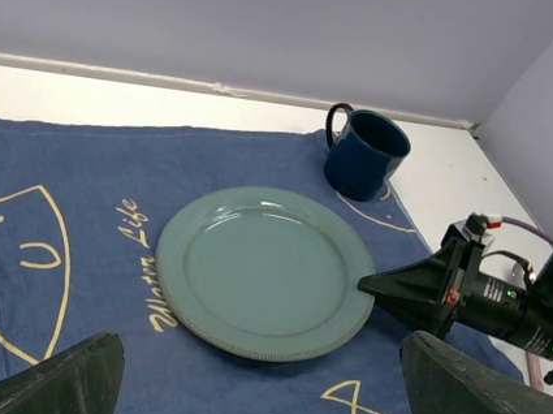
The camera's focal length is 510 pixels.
(1) Does the teal plate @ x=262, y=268 lie closer than 9 in to the tips of the claw?
(a) No (b) Yes
Solution: a
